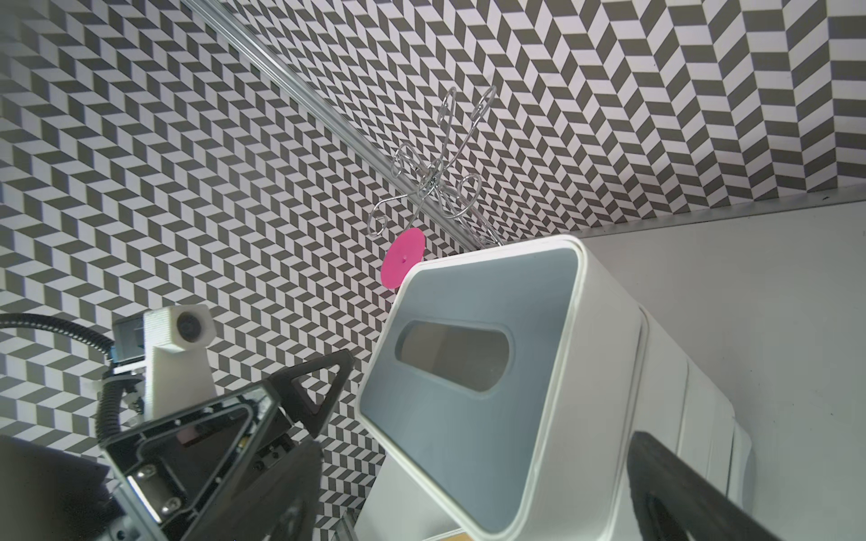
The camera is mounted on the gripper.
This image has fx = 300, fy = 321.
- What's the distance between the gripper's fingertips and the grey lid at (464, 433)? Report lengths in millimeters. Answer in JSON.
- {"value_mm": 61}
